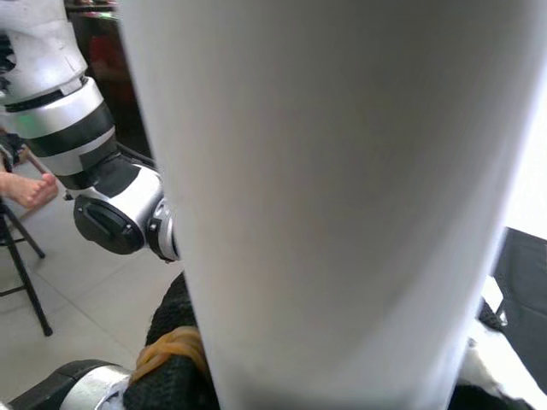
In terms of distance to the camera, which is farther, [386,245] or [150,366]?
[150,366]

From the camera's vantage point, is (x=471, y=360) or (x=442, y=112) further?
(x=471, y=360)

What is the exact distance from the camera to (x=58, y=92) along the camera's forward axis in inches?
8.97

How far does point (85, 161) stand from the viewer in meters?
0.26

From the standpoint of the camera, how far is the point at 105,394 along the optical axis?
315mm

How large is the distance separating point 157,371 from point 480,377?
6.1 centimetres

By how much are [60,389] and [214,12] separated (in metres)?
0.41

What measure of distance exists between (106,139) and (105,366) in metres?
0.23

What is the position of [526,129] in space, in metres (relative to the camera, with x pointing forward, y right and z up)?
(0.044, 0.032, 0.009)

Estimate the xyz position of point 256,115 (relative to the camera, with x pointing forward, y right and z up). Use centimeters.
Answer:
(4.2, -0.2, 1.0)

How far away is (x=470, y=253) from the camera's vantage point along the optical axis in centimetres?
5.1

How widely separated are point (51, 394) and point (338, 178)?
408mm

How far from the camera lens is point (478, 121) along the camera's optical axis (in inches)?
1.62

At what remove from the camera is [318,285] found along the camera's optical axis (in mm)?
50

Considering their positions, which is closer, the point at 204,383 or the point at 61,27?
the point at 204,383

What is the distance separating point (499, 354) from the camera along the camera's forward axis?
65 mm

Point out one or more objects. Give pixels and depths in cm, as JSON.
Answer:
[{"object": "leg", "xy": [341, 171], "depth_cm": 4.3}]

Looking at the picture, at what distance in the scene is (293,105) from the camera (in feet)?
0.13
